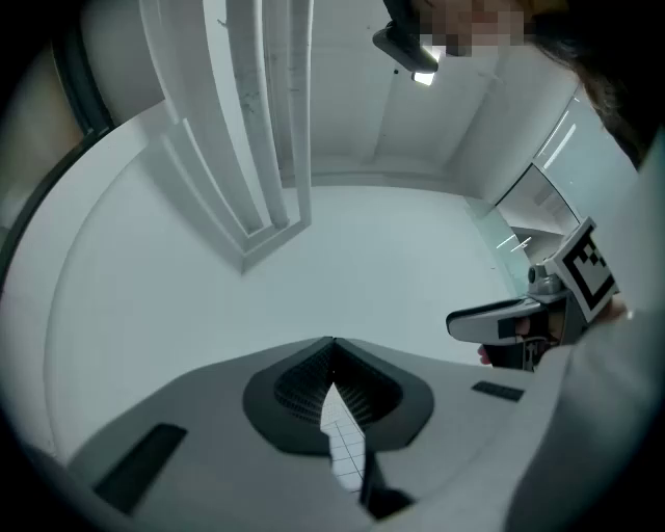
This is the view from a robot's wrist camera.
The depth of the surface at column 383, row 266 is 118.2 centimeters.
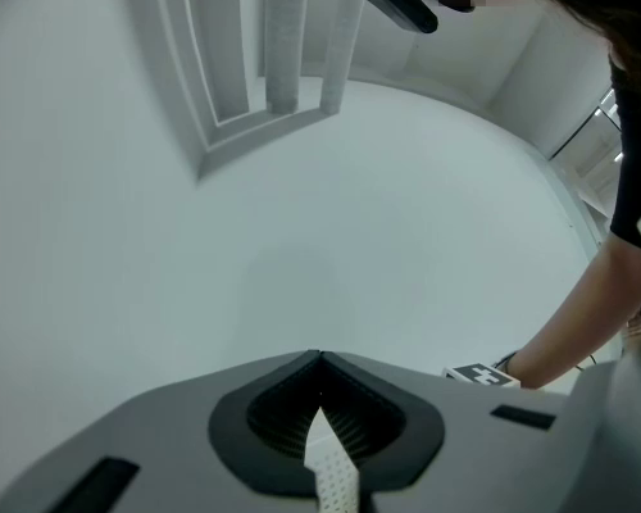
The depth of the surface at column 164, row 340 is 34.0 centimeters.
